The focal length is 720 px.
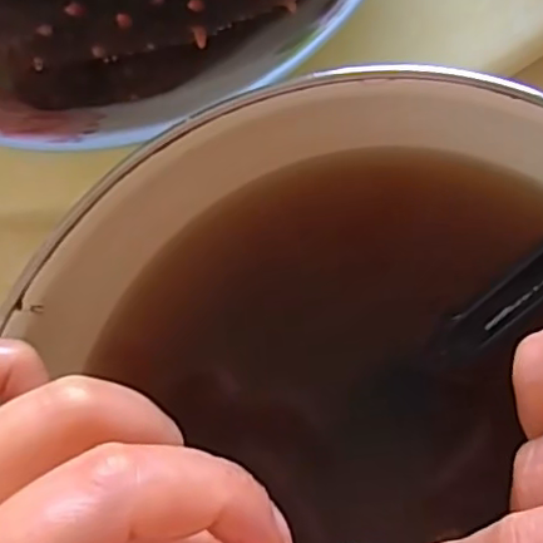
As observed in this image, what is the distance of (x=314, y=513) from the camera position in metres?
0.24

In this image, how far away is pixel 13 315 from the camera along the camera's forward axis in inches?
7.66

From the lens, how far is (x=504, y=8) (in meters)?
0.21

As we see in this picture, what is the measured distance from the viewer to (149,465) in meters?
0.14

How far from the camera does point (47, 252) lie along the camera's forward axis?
0.636ft

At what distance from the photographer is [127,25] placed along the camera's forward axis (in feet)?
0.62

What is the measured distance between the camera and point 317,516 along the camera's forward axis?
242 mm

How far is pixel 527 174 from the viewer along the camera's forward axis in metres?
0.19

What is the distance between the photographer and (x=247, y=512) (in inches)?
5.98
